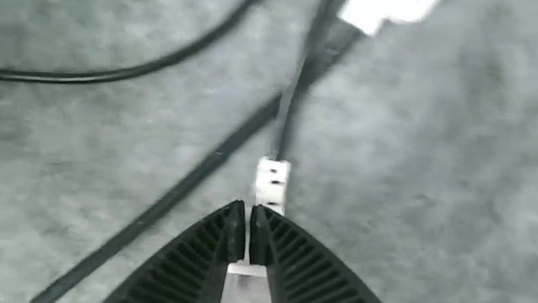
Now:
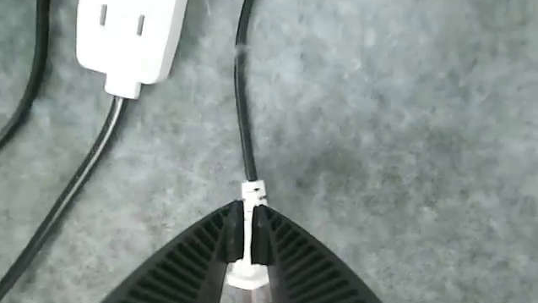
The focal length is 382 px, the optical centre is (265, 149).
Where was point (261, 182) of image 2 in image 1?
moved
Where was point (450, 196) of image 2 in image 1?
out of view
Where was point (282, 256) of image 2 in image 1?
on the gripper
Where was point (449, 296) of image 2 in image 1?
out of view
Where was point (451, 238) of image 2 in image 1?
out of view
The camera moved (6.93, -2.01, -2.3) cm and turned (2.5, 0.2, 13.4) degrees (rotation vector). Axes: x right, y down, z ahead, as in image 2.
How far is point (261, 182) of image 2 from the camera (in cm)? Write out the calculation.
Same point in image 1: it moved, so can't triangulate
Depth ~ 15.8 cm
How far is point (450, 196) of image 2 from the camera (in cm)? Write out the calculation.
Same point in image 1: out of view, so can't triangulate
Depth ~ 16.9 cm
